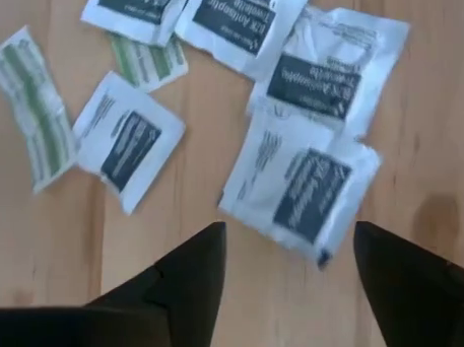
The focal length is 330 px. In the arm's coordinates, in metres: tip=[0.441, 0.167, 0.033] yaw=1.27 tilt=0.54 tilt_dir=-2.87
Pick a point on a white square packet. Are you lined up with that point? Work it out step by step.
White square packet: pixel (301, 190)
Going straight down, the gripper lands at: (311, 227)
Offset right in the image ≈ -0.005 m
Offset up in the image ≈ 0.015 m
Image right, in the arm's axes = (cos(yaw), sin(yaw)) = (cos(1.27), sin(1.27)) = (0.296, 0.955)
Image up, in the arm's axes = (-sin(yaw), cos(yaw)) = (-0.955, 0.296)
Move = offset right × image right + offset up × image up = -0.005 × (0.296, 0.955) + 0.015 × (-0.955, 0.296) = (-0.016, 0.000) m
New position = tip + move = (0.441, 0.167) + (-0.016, 0.000) = (0.425, 0.167) m
Length of the move = √((-0.016)² + 0.000²) = 0.016 m
Lined up (within 0.02 m)? 0.016 < 0.02, so yes
